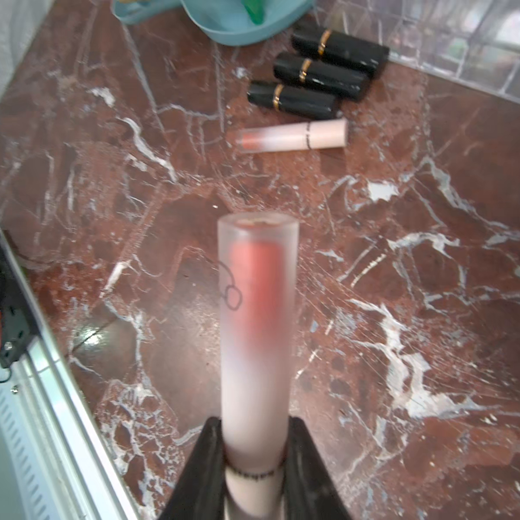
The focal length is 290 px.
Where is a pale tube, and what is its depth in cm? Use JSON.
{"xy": [257, 237], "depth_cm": 6.2}
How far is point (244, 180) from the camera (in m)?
0.266
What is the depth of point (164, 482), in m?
0.263
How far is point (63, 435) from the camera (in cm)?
31.9
